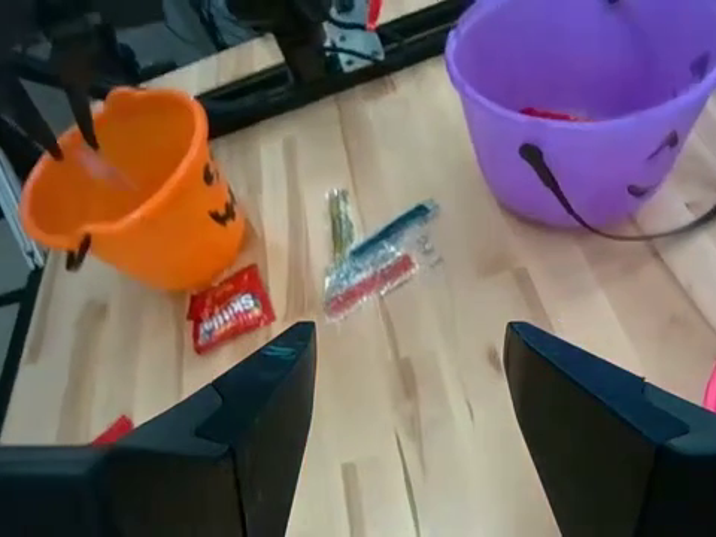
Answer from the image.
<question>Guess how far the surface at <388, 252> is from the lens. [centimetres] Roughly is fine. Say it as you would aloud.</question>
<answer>Forty-three centimetres.</answer>
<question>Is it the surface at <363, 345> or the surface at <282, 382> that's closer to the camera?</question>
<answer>The surface at <282, 382>.</answer>
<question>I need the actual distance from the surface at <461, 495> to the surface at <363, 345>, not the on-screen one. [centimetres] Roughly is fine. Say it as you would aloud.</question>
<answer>Thirteen centimetres.</answer>
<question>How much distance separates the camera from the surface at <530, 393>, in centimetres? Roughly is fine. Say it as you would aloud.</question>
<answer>Nine centimetres.</answer>
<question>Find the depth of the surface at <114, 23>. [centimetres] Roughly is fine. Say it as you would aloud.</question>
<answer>Thirty-one centimetres.</answer>
